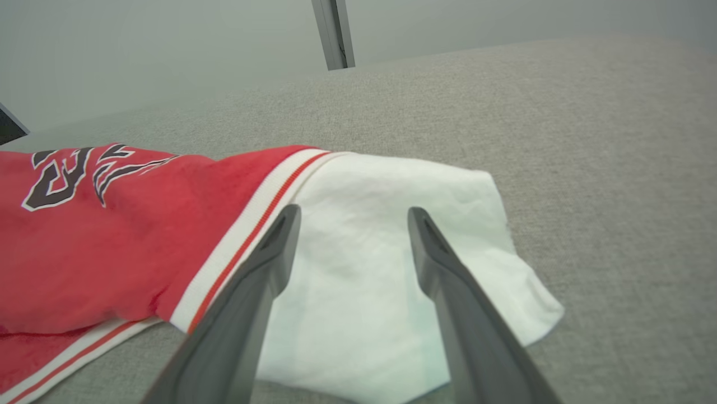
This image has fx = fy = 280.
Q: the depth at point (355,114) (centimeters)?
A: It's about 22.9 cm away.
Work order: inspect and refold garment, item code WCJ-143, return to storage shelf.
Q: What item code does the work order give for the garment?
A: WCJ-143
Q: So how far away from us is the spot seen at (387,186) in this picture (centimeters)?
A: The depth is 11.7 cm.
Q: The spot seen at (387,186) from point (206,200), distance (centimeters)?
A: ~8.6 cm
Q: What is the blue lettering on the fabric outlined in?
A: The lettering is black rather than blue, and it is outlined in white.
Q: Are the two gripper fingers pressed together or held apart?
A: The gripper fingers are held apart, with a gap between them.
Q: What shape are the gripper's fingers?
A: Long and narrow, with rounded tips
